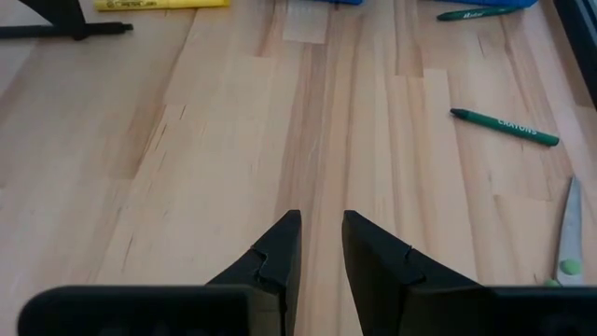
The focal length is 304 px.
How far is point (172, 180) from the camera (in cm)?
23.0
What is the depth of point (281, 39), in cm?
29.8
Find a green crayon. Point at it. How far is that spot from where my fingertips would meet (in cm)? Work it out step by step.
Where the fingertips would meet: at (325, 220), depth: about 10.9 cm
Green crayon: at (505, 126), depth: about 25.6 cm
Ahead = object depth - fingertip depth = 25.6 - 10.9 = 14.7 cm
Right of the fingertips: about 16.8 cm
Down from the fingertips: about -5.5 cm
Total distance = sqrt(ahead^2 + right^2 + down^2) = sqrt(14.7^2 + 16.8^2 + (-5.5)^2) = 23.0 cm
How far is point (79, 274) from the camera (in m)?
0.20
